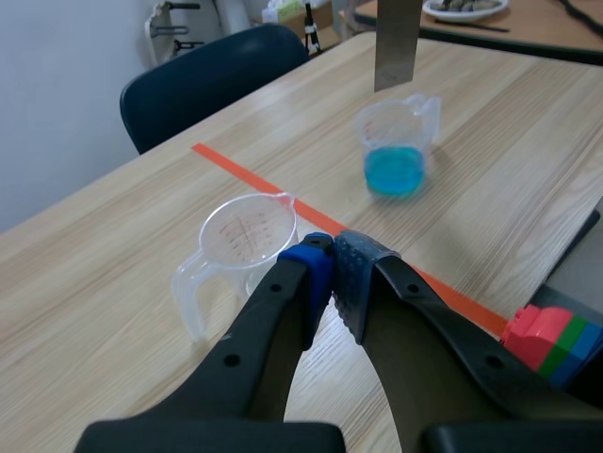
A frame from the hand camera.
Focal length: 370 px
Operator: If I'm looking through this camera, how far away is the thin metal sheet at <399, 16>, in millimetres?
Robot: Somewhere near 333 mm.
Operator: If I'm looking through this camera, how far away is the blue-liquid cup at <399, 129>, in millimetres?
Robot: Somewhere near 474 mm.
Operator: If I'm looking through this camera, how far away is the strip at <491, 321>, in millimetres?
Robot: Somewhere near 329 mm.
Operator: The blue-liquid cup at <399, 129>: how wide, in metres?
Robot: It's about 0.08 m across.
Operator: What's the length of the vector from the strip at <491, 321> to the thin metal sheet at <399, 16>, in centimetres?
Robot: My estimate is 29 cm.
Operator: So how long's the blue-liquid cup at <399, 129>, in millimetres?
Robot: Maybe 116 mm.
